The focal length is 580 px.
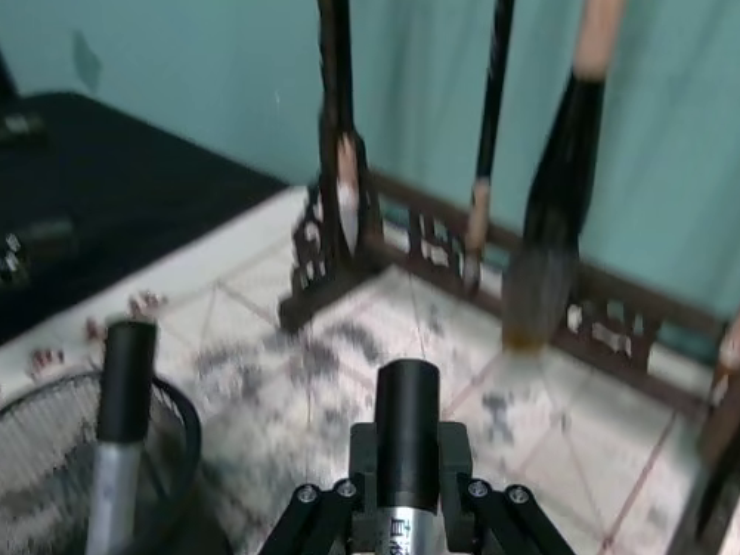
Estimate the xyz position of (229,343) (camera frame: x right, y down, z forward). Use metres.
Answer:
(-0.077, 0.036, 0.325)

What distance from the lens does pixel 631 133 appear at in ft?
1.086

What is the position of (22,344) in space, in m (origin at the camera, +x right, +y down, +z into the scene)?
(-0.197, 0.038, 0.332)

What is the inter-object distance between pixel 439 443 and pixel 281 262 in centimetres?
23.2

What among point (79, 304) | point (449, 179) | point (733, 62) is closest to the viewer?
point (733, 62)

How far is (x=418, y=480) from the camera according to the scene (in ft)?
0.506

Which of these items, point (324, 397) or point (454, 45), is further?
point (454, 45)

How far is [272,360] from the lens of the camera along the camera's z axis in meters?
0.314

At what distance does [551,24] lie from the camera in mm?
323

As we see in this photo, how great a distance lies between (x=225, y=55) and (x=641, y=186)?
0.369 meters

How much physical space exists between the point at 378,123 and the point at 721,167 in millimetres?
239

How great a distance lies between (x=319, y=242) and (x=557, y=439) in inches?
6.35

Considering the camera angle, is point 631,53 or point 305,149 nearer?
point 631,53

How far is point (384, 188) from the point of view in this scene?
331mm

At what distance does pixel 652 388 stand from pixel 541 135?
0.181 metres

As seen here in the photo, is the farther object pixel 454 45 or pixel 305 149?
pixel 305 149

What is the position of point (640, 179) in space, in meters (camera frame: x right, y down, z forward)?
(0.162, -0.059, 0.343)

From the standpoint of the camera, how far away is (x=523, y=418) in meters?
0.279

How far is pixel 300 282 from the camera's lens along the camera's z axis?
327 mm

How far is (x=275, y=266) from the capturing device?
36.9 centimetres

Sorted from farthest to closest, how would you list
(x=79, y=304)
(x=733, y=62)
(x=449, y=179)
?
1. (x=449, y=179)
2. (x=79, y=304)
3. (x=733, y=62)

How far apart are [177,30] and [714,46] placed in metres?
0.449

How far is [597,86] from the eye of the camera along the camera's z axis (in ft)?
0.668
